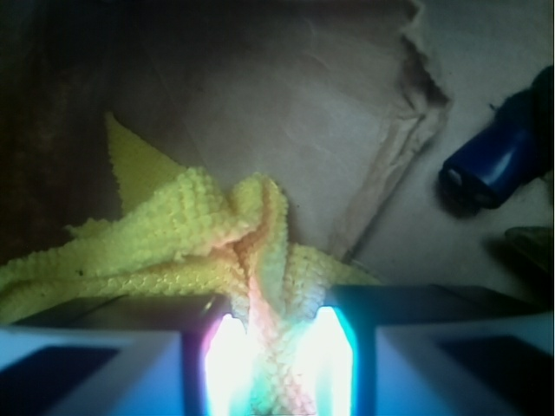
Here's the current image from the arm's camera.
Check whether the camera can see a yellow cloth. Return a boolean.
True
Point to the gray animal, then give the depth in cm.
Not found
